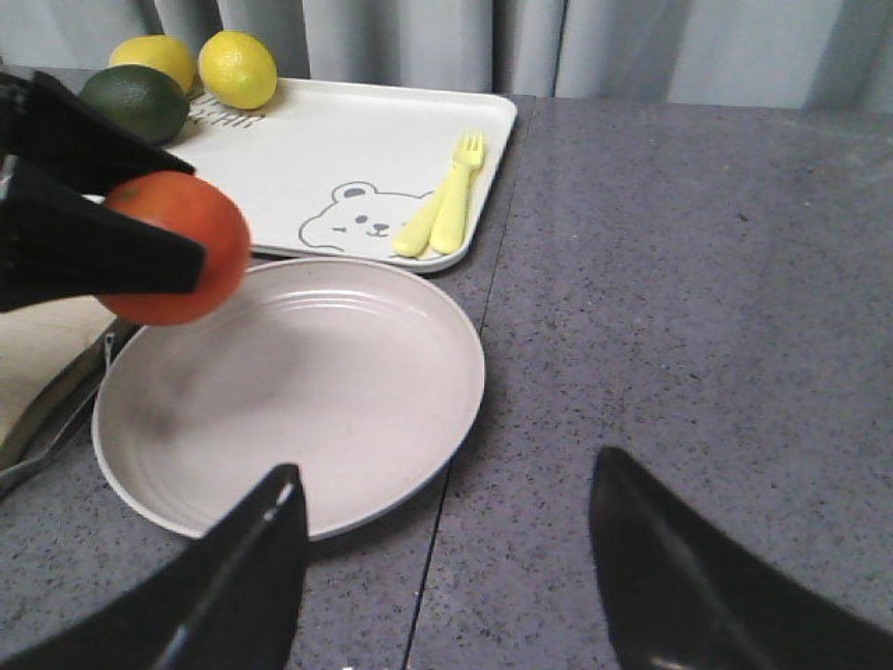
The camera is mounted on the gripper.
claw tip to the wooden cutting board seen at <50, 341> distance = 358 mm
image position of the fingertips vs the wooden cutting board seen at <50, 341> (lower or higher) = lower
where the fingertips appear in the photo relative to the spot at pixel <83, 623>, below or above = above
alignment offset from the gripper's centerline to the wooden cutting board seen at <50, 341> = left 224 mm, then down 78 mm
